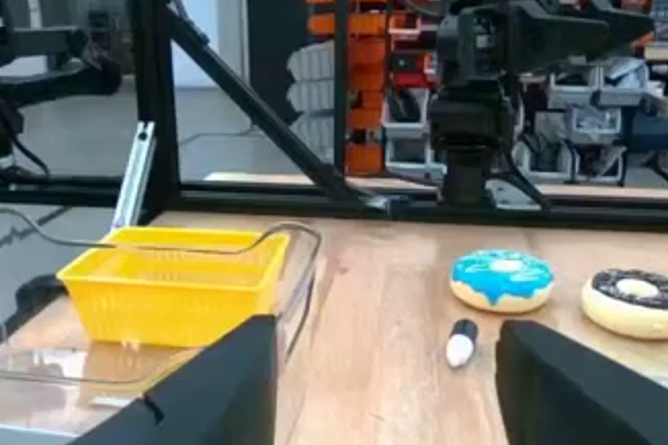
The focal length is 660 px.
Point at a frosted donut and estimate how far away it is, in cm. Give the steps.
Pixel: (503, 281)
Opposite edges: (451, 281), (552, 281)
Span in pixels = 552 − 451 = 101 px
True span ≈ 8.0 cm
Depth = focal length × true span ÷ span in pixels = 660 × 8.0 ÷ 101 = 52.3 cm
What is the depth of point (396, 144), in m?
2.433
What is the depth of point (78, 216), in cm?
83.0
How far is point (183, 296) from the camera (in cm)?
46.0
